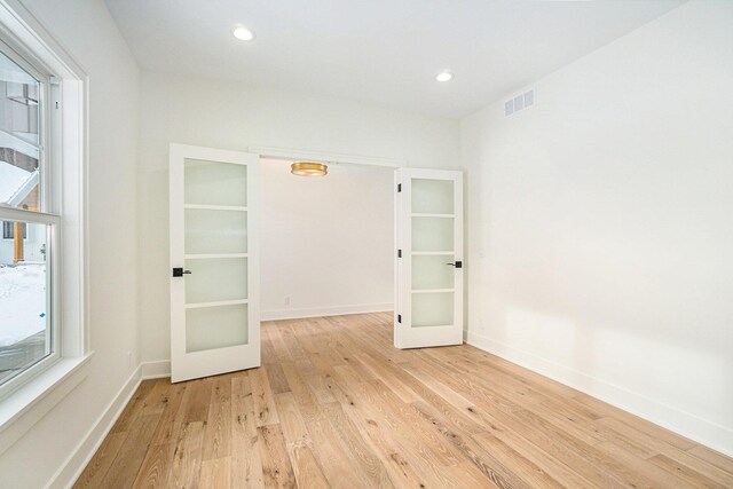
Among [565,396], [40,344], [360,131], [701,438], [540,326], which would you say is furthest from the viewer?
[360,131]

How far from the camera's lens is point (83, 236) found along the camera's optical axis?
6.00 feet

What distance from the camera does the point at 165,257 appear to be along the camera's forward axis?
122 inches

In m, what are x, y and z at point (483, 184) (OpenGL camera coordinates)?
(1.40, 0.71, -3.92)

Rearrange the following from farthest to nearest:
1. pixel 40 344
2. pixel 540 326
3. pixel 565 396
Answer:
pixel 540 326 → pixel 565 396 → pixel 40 344

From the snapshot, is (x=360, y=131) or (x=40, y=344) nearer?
(x=40, y=344)

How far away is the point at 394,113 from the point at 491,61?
4.29ft

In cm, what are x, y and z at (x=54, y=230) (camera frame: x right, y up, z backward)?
(-164, 7, -173)

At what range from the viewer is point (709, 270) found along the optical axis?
2.09 meters

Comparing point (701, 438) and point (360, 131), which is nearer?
point (701, 438)

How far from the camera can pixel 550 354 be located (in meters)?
3.11

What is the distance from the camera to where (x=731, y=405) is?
1991mm

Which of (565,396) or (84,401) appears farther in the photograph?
(565,396)

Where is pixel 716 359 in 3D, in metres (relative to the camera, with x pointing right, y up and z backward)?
(2.18, -0.71, -2.05)

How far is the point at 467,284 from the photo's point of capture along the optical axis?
418 cm

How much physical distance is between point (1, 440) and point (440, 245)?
149 inches

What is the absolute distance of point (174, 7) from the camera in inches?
89.4

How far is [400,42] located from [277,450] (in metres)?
3.06

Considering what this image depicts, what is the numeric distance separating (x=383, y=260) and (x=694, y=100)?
469 centimetres

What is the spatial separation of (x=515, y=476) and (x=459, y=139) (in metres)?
3.68

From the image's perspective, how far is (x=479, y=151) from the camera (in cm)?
399

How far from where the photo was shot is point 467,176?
4.18 metres

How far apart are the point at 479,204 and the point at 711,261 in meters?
2.16
